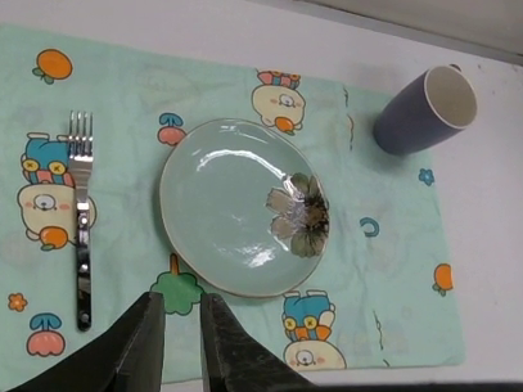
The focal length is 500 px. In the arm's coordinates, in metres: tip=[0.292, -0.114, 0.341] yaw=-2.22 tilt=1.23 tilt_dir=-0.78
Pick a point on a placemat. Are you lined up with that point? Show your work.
Placemat: pixel (4, 98)
Spot straight below the gripper: (64, 376)
Offset right in the image ≈ -0.079 m
Offset up in the image ≈ 0.263 m
Image right, in the arm's axes = (cos(yaw), sin(yaw)) = (cos(-2.22), sin(-2.22)) = (-0.605, -0.797)
Image up, in the arm's axes = (-sin(yaw), cos(yaw)) = (0.797, -0.605)
Move = offset right × image right + offset up × image up = -0.079 × (-0.605, -0.797) + 0.263 × (0.797, -0.605) = (0.257, -0.096) m
New position = tip + move = (0.292, -0.114) + (0.257, -0.096) = (0.549, -0.210) m
Length of the move = √(0.257² + (-0.096)²) = 0.274 m
Lined up (within 0.02 m)? 0.274 ≥ 0.02, so no
